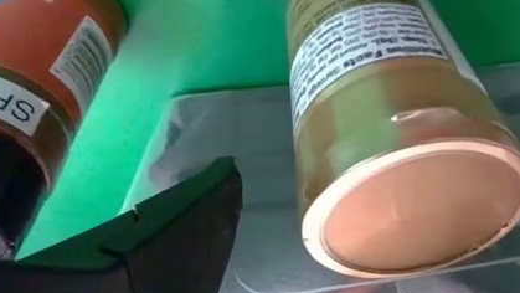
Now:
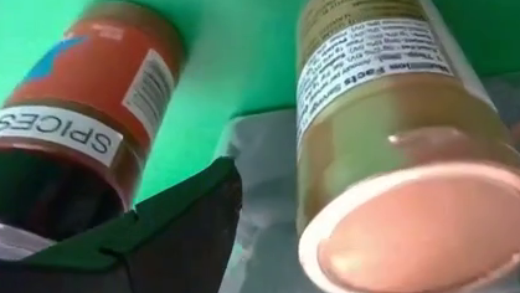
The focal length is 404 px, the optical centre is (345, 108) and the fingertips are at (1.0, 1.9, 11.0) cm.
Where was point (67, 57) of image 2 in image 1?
out of view
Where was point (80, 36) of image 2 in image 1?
out of view
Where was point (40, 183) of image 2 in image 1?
out of view
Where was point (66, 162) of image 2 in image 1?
out of view
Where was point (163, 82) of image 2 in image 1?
[99, 52]
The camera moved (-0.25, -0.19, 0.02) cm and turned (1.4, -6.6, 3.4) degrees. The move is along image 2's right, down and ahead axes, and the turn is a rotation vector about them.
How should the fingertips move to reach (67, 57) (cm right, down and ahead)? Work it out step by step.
In image 1: out of view, so can't triangulate
Estimated depth ≈ 12.8 cm
Right of the camera = (x − centre x) × depth / focal length = (67 − 345) × 12.8 / 404 = -8.8 cm
Down from the camera = (y − centre y) × depth / focal length = (57 − 108) × 12.8 / 404 = -1.6 cm
From the fingertips = (right, down, depth) − fingertips = (-8.8, -1.6, 12.8) − (1.0, 1.9, 11.0) = (-9.8, -3.5, 1.8) cm
Would the fingertips close on that exact spot? no
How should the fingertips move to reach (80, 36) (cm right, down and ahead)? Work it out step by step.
In image 1: out of view, so can't triangulate
Estimated depth ≈ 13.7 cm
Right of the camera = (x − centre x) × depth / focal length = (80 − 345) × 13.7 / 404 = -9.0 cm
Down from the camera = (y − centre y) × depth / focal length = (36 − 108) × 13.7 / 404 = -2.4 cm
From the fingertips = (right, down, depth) − fingertips = (-9.0, -2.4, 13.7) − (1.0, 1.9, 11.0) = (-10.0, -4.3, 2.7) cm
Would the fingertips close on that exact spot? no
